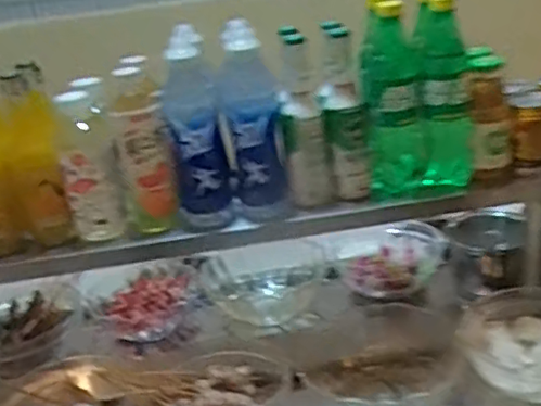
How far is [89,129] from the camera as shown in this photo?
912 mm

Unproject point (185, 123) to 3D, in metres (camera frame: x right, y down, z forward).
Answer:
(-0.109, -0.103, 0.894)

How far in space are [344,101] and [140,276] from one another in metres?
0.626

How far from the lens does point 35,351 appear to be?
1221mm

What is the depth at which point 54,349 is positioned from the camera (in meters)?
1.219

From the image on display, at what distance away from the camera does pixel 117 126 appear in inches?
35.42

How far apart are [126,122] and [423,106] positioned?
0.386 meters

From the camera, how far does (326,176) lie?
930mm

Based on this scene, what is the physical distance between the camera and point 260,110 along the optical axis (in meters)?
0.880

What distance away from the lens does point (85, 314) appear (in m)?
1.286

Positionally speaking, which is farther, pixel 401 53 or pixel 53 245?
pixel 53 245

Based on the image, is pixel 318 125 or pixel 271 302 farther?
pixel 271 302

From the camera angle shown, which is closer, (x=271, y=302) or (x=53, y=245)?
(x=53, y=245)

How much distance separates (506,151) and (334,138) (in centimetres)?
24.1

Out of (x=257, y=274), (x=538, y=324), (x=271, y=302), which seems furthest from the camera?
(x=257, y=274)

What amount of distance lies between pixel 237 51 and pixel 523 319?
22.28 inches

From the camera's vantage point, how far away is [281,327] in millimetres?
1171

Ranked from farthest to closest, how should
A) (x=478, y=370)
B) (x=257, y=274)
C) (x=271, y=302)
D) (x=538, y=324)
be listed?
(x=257, y=274) → (x=271, y=302) → (x=538, y=324) → (x=478, y=370)

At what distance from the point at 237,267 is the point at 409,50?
1.944 feet

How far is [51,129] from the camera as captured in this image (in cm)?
99.8

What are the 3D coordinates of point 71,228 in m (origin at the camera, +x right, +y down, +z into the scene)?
(-0.281, 0.036, 0.985)

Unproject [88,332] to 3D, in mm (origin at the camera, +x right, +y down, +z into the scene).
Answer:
(-329, 235, 1260)

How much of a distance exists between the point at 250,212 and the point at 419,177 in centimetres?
23.5
